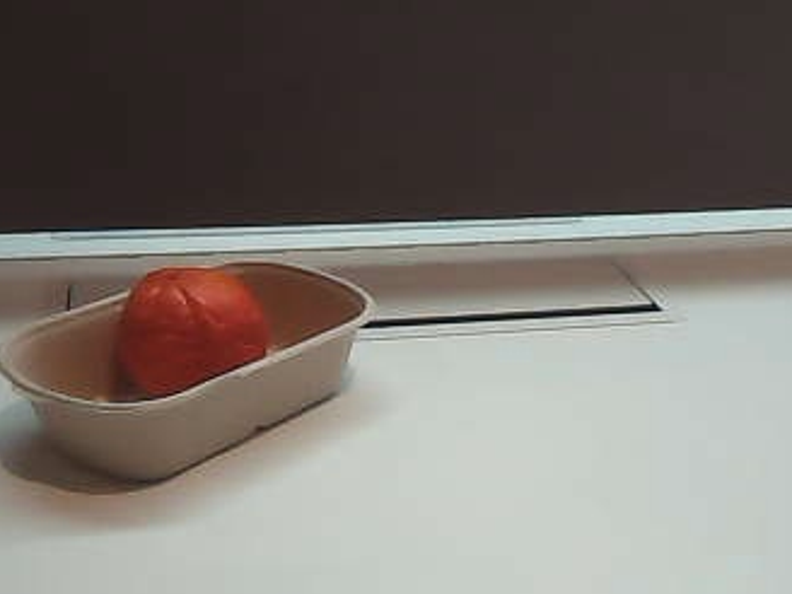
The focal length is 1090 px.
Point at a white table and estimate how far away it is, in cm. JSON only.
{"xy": [771, 587], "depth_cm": 46.6}
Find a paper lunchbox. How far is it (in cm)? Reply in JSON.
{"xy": [220, 414], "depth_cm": 51.5}
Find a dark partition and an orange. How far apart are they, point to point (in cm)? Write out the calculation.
Dark partition: pixel (409, 30), depth ≈ 70.0 cm
Orange: pixel (191, 327), depth ≈ 52.4 cm
Difference across the image ≈ 22.7 cm
Depth difference = 70.0 - 52.4 = 17.6 cm
Distance = √(difference across the image² + depth difference²) = √(22.7² + 17.6²) = 28.7 cm
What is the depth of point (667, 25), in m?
0.741
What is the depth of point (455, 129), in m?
0.744
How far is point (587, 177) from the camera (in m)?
0.789
